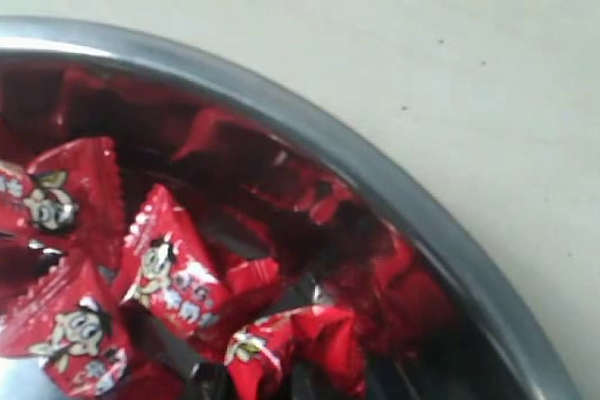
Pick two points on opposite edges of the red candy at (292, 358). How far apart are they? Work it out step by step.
True span ≈ 2.6 cm
Edge pixels: (228, 370), (359, 346)
Apparent span = √((359 − 228)² + (370 − 346)²) = 133 px
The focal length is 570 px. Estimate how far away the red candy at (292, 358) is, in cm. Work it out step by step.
Distance from the camera = focal length × true span ÷ apparent span = 570 × 2.6 ÷ 133 = 11.1 cm
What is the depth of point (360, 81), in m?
0.14
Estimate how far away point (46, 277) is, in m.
0.13
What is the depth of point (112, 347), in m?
0.12
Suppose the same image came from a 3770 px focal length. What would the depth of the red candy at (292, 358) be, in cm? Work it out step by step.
Distance from the camera = focal length × true span ÷ apparent span = 3770 × 2.6 ÷ 133 = 73.7 cm
